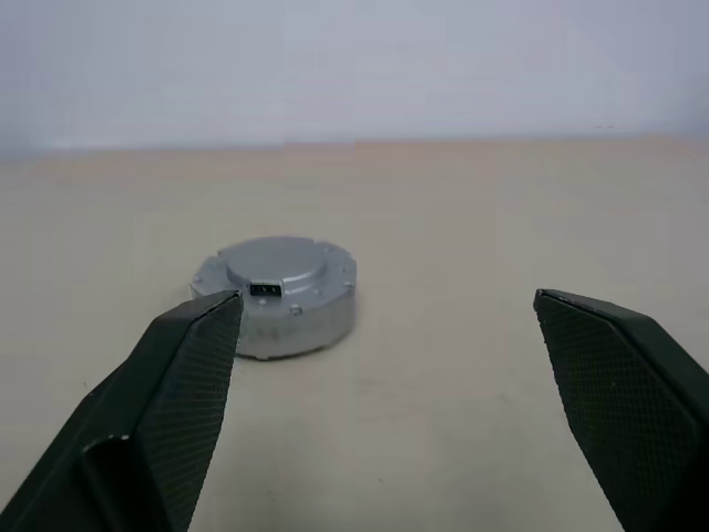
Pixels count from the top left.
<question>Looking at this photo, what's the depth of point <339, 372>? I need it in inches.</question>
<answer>7.9 in</answer>
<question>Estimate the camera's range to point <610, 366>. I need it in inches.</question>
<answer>2.9 in</answer>
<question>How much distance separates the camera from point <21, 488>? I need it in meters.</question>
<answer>0.054 m</answer>
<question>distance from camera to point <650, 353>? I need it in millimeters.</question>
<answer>67 mm</answer>
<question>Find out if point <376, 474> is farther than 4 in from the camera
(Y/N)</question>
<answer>Y</answer>
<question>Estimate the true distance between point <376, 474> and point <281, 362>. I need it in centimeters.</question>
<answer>8.0 cm</answer>
